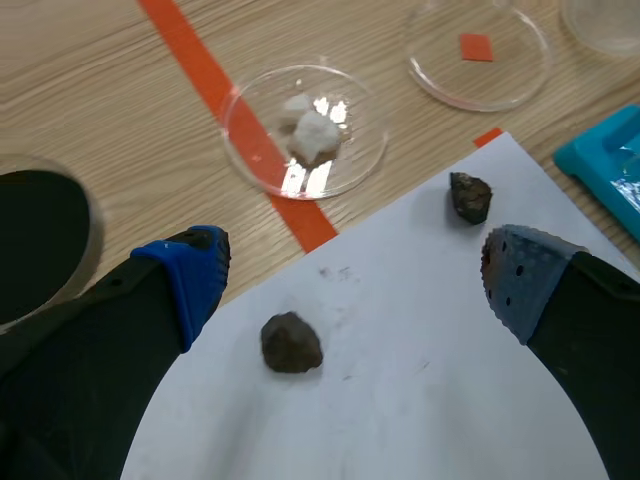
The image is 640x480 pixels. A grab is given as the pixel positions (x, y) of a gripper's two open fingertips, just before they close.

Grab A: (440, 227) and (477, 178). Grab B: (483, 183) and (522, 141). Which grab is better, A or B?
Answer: A

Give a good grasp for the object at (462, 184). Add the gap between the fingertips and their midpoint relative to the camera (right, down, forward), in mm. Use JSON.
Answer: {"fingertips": [[435, 242], [490, 171]], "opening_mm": 54, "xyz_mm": [72, -22, 202]}

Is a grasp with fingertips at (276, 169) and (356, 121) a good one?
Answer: Yes

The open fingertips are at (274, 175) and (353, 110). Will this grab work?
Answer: Yes

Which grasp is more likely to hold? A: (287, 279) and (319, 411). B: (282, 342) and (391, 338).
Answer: A

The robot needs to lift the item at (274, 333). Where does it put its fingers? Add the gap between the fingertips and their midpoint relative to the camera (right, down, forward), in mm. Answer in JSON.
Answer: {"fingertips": [[239, 362], [339, 325]], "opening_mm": 47, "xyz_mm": [-15, 43, 175]}

